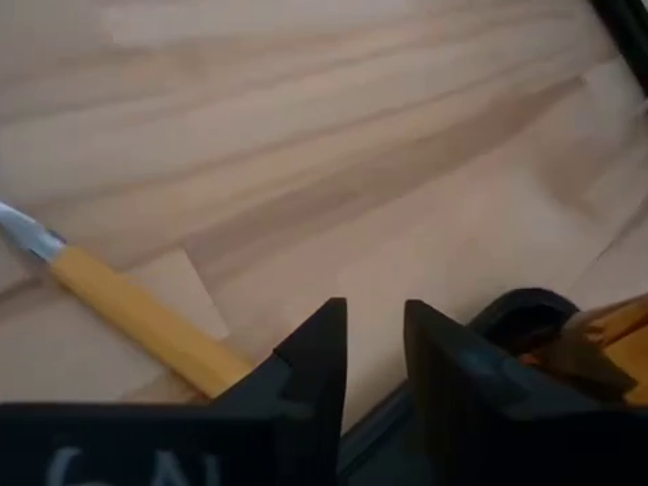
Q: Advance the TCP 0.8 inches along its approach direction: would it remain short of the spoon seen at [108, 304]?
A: yep
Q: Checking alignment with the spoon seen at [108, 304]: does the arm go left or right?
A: left
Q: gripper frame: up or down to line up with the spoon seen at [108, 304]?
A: down
